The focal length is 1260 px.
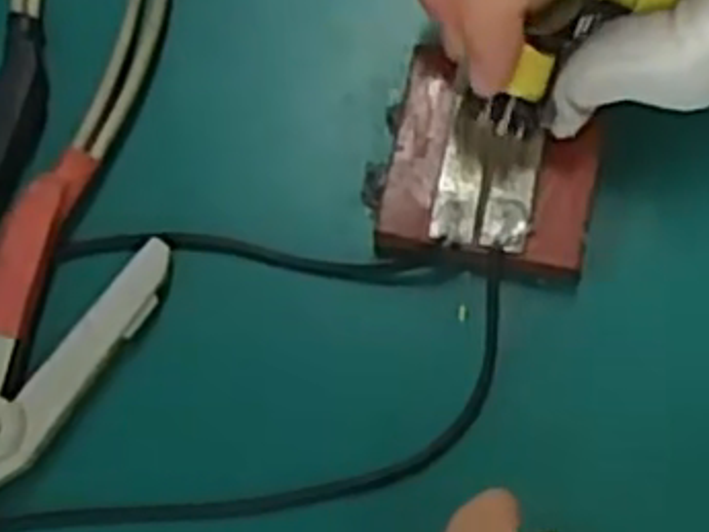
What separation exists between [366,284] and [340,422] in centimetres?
3.3

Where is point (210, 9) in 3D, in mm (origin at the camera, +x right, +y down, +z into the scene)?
(-36, -65, 319)

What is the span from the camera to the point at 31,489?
0.289 meters

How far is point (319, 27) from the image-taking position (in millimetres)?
319

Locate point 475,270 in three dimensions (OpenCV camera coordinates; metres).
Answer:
(0.029, 0.001, 0.297)

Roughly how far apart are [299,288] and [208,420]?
3.8 centimetres

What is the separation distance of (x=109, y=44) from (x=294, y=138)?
0.174ft

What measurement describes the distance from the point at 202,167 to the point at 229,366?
0.165 ft

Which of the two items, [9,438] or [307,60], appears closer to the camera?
[9,438]

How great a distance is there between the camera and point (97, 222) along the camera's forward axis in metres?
0.304

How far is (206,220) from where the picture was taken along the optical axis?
305 millimetres

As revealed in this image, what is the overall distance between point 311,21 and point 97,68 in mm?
55

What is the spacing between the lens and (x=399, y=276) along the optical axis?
299 millimetres

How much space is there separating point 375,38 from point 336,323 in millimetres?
74

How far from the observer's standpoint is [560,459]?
28.9 centimetres

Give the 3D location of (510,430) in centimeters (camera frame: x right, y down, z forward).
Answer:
(3.6, 3.8, 29.1)

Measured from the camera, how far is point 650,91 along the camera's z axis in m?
0.273

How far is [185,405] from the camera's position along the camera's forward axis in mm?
296

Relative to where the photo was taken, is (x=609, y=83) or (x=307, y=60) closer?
(x=609, y=83)

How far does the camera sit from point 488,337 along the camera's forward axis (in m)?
0.296
